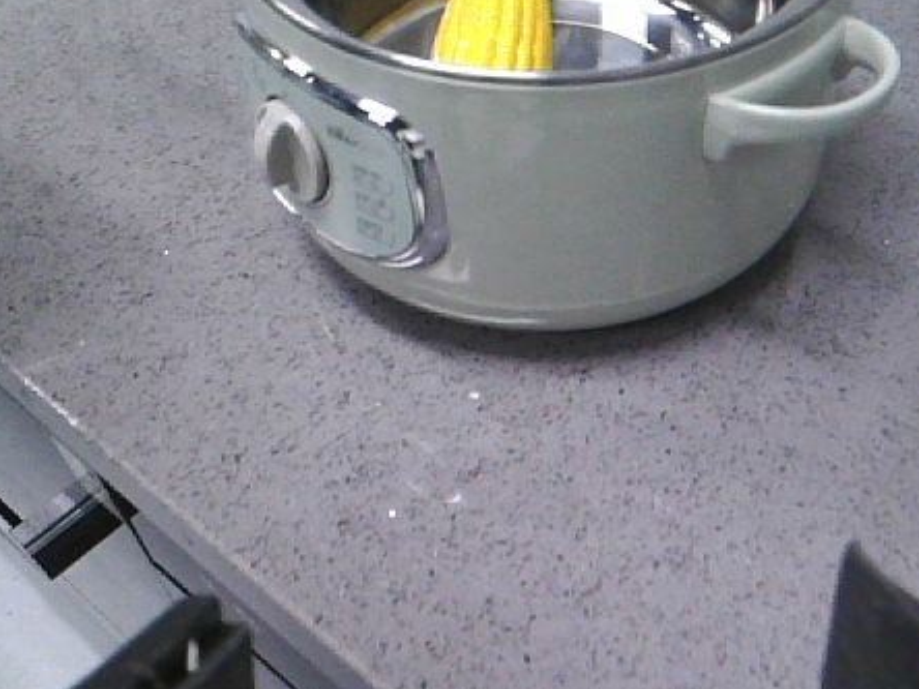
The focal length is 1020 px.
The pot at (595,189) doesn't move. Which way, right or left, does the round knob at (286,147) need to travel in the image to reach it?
right
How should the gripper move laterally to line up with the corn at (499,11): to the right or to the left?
left
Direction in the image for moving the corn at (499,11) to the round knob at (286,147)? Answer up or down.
down
